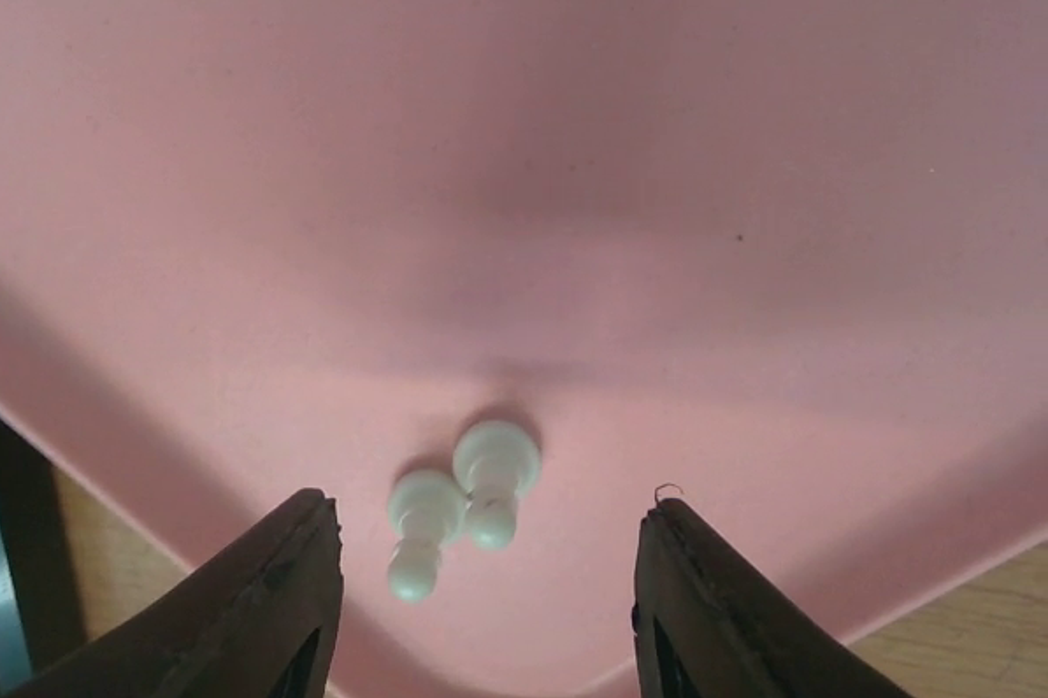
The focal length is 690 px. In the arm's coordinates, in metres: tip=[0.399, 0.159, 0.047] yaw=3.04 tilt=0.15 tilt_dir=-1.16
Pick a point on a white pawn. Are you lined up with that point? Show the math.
White pawn: pixel (495, 465)
Where the gripper would land: (508, 427)
Error right in the image ~ -0.001 m
Error up in the image ~ -0.005 m
Image right, in the arm's axes = (cos(yaw), sin(yaw)) = (cos(3.04), sin(3.04)) = (-0.995, 0.101)
Image up, in the arm's axes = (-sin(yaw), cos(yaw)) = (-0.101, -0.995)
Move = error right * image right + error up * image up = -0.001 * (-0.995, 0.101) + (-0.005) * (-0.101, -0.995) = (0.002, 0.005) m
New position = tip + move = (0.399, 0.159) + (0.002, 0.005) = (0.401, 0.164) m
Length of the move = sqrt(0.002**2 + 0.005**2) = 0.005 m
Lined up (within 0.02 m)? 0.005 < 0.02, so yes
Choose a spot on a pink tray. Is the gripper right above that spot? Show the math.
Pink tray: pixel (329, 163)
Where the gripper would land: (508, 427)
Error right in the image ~ -0.030 m
Error up in the image ~ 0.046 m
Image right, in the arm's axes = (cos(yaw), sin(yaw)) = (cos(3.04), sin(3.04)) = (-0.995, 0.101)
Image up, in the arm's axes = (-sin(yaw), cos(yaw)) = (-0.101, -0.995)
Move = error right * image right + error up * image up = -0.030 * (-0.995, 0.101) + 0.046 * (-0.101, -0.995) = (0.025, -0.049) m
New position = tip + move = (0.399, 0.159) + (0.025, -0.049) = (0.424, 0.110) m
Length of the move = sqrt(0.025**2 + (-0.049)**2) = 0.055 m
Lined up (within 0.02 m)? 0.055 >= 0.02, so no
